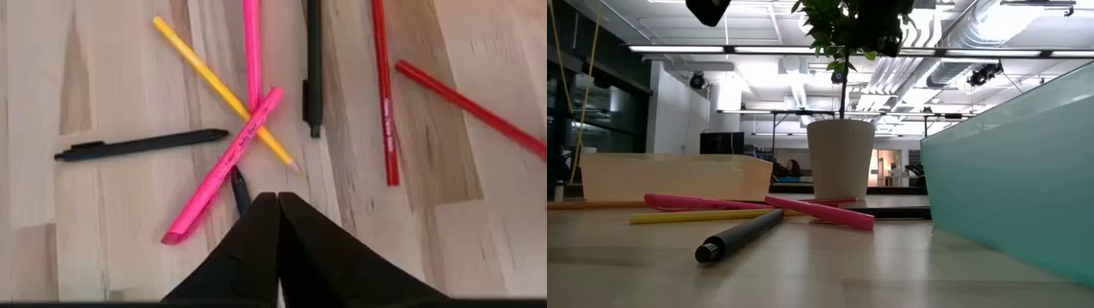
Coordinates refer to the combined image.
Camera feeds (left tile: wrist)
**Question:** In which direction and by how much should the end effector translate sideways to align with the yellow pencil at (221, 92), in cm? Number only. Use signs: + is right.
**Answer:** -2.4

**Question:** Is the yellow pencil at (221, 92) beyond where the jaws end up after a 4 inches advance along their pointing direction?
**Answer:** Yes.

